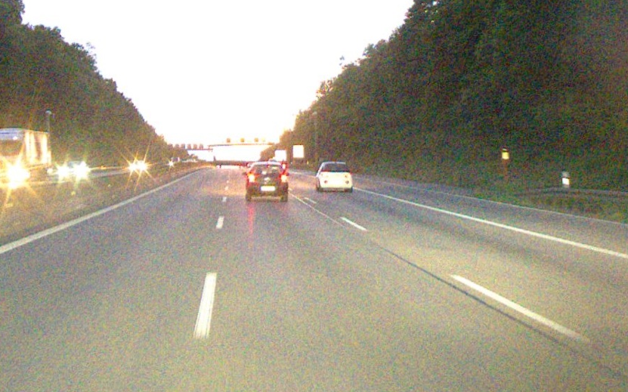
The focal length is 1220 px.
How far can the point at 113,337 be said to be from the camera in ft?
34.6

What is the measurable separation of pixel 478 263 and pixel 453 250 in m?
2.65

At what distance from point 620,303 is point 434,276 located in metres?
3.39

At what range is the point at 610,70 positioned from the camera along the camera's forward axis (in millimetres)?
67293

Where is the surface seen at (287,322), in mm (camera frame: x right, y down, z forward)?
(-260, 1151, 11714)

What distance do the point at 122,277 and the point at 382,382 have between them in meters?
7.96

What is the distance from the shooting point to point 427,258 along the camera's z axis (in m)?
20.2

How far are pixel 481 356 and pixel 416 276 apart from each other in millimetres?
7004

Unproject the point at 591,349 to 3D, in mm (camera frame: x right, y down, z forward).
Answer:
(2363, 1249, 10592)

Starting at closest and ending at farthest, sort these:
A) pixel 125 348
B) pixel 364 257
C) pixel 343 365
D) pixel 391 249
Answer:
pixel 343 365
pixel 125 348
pixel 364 257
pixel 391 249

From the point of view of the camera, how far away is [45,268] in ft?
57.0

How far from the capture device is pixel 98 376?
341 inches

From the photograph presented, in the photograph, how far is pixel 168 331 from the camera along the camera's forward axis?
11.1m

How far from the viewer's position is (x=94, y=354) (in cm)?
969

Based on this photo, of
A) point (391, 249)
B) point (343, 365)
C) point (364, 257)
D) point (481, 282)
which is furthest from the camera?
point (391, 249)

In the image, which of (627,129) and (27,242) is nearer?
(27,242)

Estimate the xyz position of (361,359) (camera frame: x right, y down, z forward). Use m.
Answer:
(0.37, 1.23, 9.68)

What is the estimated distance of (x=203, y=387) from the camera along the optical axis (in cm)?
831

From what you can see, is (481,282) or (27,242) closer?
(481,282)

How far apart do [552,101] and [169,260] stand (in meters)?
63.8

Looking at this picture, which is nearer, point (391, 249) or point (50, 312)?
point (50, 312)

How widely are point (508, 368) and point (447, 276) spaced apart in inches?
301

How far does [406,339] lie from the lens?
10.8m
